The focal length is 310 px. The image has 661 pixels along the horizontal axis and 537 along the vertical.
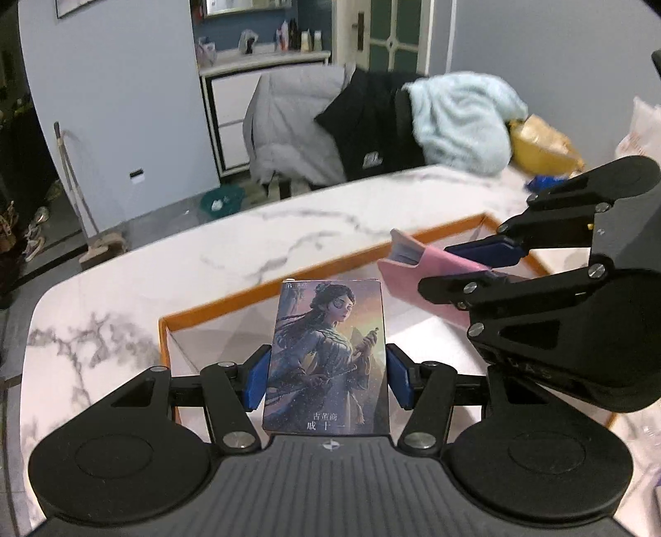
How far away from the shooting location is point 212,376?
0.09 meters

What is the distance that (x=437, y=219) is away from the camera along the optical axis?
1.476 feet

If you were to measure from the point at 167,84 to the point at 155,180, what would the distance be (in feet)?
1.87

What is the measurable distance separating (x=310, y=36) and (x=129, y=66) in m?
1.13

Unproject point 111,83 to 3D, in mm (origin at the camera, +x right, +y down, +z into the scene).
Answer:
(-1082, -956, 1008)

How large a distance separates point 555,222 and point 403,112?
1.848ft

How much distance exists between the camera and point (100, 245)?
138.7 cm

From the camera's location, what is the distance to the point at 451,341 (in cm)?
30.0

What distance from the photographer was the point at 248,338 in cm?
23.7

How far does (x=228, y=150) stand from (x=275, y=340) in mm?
1851

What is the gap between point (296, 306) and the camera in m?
0.15

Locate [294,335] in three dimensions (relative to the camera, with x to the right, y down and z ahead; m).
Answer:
(-0.017, 0.028, 0.145)

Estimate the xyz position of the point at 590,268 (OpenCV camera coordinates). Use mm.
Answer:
(94, -3, 82)

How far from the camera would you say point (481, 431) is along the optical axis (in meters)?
0.06

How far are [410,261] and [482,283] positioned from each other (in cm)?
5.7

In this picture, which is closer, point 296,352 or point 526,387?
point 526,387

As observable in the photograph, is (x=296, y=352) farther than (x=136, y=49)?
No

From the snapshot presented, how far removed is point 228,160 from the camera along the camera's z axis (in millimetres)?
1751

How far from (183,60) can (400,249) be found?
1.64 metres

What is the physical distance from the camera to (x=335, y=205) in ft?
1.54

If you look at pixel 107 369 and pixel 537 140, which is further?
pixel 537 140

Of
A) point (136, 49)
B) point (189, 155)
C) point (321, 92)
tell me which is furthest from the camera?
point (189, 155)

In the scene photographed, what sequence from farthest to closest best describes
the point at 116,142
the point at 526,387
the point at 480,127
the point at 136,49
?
the point at 116,142, the point at 136,49, the point at 480,127, the point at 526,387
